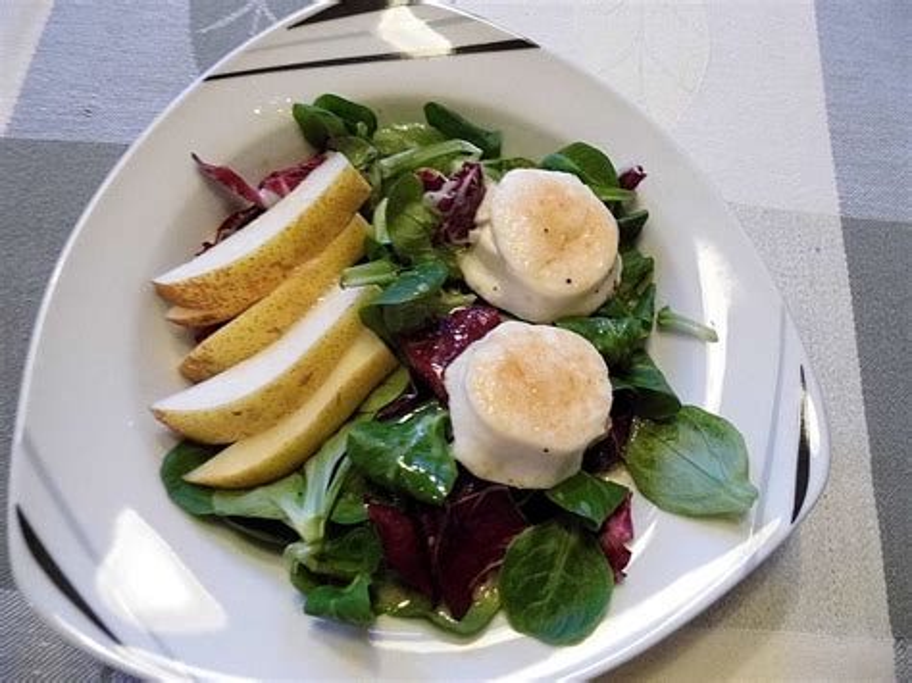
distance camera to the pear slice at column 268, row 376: 44.9 cm
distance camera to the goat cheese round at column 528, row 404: 43.2 cm
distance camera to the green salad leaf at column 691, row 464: 44.6 cm
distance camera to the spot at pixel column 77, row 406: 42.5 cm
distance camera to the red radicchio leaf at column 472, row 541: 43.3 cm
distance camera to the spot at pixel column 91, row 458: 42.0 cm
